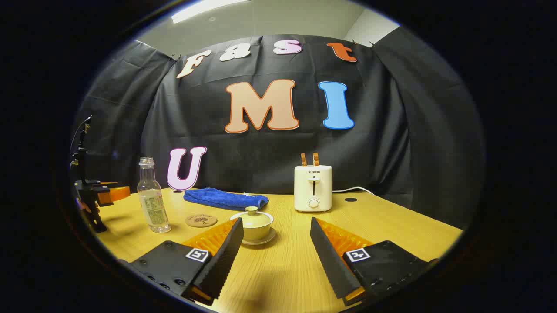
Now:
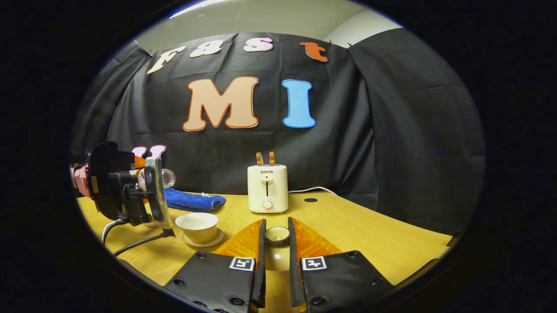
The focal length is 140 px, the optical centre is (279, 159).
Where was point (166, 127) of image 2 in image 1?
[207, 129]
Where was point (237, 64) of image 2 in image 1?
[271, 67]
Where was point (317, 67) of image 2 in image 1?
[348, 67]
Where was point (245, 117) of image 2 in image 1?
[286, 119]
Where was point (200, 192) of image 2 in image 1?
[242, 192]
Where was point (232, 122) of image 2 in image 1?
[274, 124]
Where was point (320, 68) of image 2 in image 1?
[351, 69]
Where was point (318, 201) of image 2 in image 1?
[357, 201]
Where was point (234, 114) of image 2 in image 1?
[276, 117]
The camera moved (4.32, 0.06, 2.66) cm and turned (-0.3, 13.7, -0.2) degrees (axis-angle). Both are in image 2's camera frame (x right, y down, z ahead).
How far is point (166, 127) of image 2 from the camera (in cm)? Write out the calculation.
Same point in image 1: (207, 129)
Lens distortion: too large to triangulate
Depth by eye ≈ 56.2 cm
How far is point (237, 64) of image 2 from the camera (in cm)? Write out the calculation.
Same point in image 1: (271, 67)
Lens distortion: too large to triangulate
Depth by eye ≈ 62.7 cm
